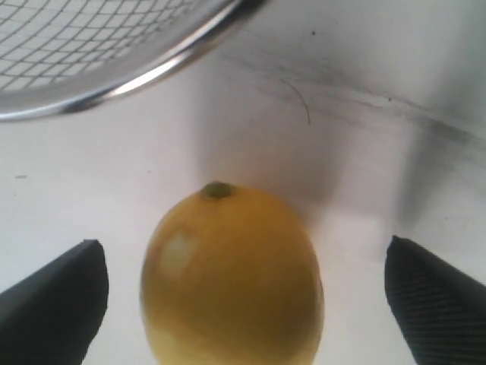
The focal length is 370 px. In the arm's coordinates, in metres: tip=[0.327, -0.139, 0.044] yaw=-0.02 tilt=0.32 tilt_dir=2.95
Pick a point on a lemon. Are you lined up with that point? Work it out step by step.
Lemon: at (231, 287)
Spot straight below the gripper: (246, 265)
Error right in the picture ≈ 0.002 m
Error up in the picture ≈ 0.007 m, ignoring height (the point only appears below the landing spot because of the viewpoint)
Picture right, in the arm's axes = (cos(yaw), sin(yaw)) = (cos(-0.02), sin(-0.02)) = (1.000, -0.020)
Picture up, in the arm's axes = (-sin(yaw), cos(yaw)) = (0.020, 1.000)
Move = error right × picture right + error up × picture up = 0.002 × (1.000, -0.020) + 0.007 × (0.020, 1.000) = (0.002, 0.007) m
Goal = tip + move = (0.327, -0.139) + (0.002, 0.007) = (0.329, -0.132) m
Length of the move = √(0.002² + 0.007²) = 0.007 m
Lined up (within 0.02 m)? 0.007 < 0.02, so yes
